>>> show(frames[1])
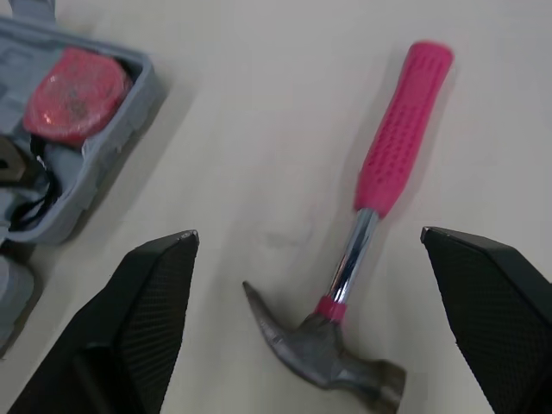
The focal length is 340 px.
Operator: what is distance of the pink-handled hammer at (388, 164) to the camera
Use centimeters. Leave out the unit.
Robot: 15.7
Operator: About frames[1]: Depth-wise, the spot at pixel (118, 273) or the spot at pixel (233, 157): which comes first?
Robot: spot at pixel (118, 273)
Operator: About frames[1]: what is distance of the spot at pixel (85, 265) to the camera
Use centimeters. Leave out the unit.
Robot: 16.8
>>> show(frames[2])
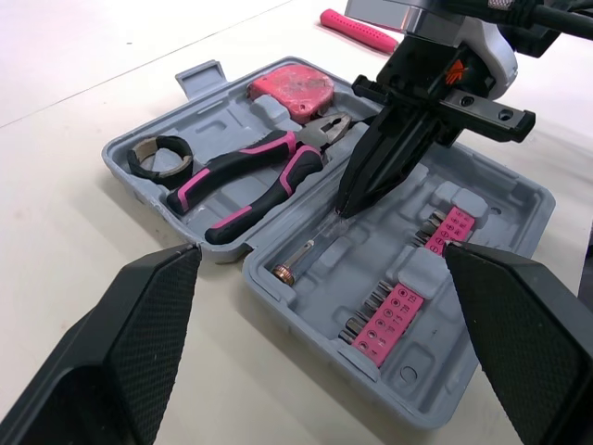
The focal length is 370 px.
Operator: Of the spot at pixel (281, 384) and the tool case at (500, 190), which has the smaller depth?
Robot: spot at pixel (281, 384)
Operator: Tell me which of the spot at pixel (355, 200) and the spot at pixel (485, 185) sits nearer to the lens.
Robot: spot at pixel (355, 200)
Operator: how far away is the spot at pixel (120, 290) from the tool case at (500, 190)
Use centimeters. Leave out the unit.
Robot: 25.9
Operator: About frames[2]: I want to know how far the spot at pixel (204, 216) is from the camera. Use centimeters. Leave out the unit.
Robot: 22.1
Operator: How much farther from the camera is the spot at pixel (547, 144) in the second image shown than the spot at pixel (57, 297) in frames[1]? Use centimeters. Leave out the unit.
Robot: 14.2
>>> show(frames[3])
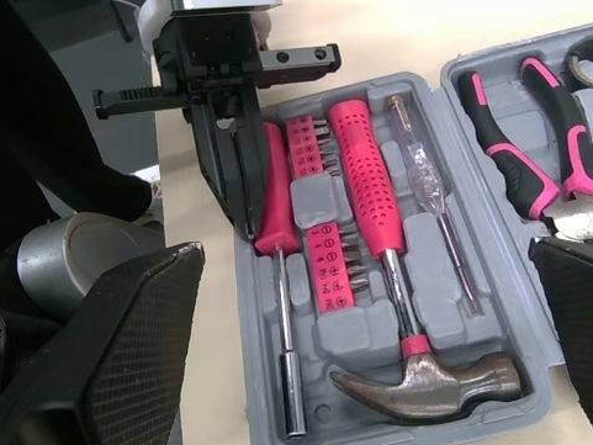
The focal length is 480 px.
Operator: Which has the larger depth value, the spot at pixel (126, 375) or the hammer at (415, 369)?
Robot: hammer at (415, 369)
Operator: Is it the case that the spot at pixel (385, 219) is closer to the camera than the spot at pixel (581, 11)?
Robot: yep
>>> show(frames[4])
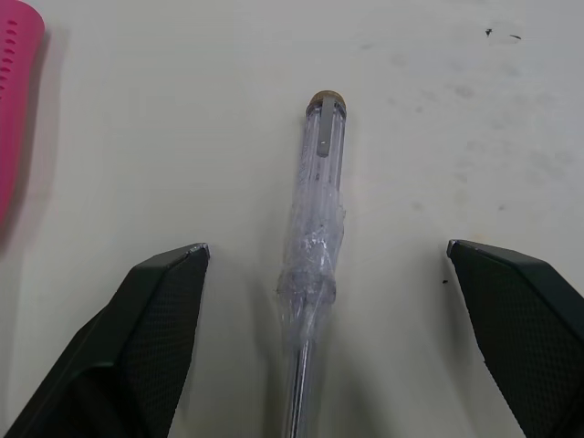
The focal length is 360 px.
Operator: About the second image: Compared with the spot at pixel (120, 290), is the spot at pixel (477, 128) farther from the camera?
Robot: yep
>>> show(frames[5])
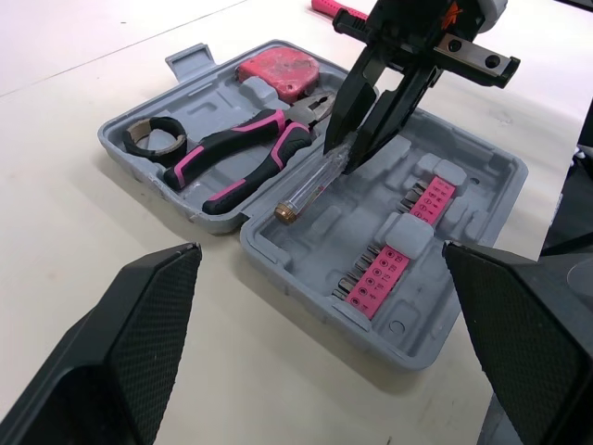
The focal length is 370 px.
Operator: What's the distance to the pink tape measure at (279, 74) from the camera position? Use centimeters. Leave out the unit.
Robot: 30.2
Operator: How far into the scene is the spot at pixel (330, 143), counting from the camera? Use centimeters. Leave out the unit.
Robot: 21.3
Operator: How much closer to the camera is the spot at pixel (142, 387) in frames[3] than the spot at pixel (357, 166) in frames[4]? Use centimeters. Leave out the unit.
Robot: 4.7
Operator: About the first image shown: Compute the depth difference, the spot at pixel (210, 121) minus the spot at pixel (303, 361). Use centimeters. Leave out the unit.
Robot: 6.9
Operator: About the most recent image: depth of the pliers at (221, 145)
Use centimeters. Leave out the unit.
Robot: 24.7
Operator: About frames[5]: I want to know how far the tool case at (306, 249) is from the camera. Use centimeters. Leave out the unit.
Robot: 20.8
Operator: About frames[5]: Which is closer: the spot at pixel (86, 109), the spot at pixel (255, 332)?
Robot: spot at pixel (255, 332)
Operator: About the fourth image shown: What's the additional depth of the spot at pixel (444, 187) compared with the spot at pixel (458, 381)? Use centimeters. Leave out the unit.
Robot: 2.5
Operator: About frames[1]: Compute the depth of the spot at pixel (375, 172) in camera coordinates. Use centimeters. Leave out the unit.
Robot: 15.6
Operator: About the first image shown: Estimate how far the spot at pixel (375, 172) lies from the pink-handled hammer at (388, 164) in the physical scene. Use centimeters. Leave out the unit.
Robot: 0.8
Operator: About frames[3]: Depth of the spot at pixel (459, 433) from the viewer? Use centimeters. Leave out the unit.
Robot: 17.8
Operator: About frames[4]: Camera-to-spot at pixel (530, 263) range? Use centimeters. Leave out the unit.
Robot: 7.3
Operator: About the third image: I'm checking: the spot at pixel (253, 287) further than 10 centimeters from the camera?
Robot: yep
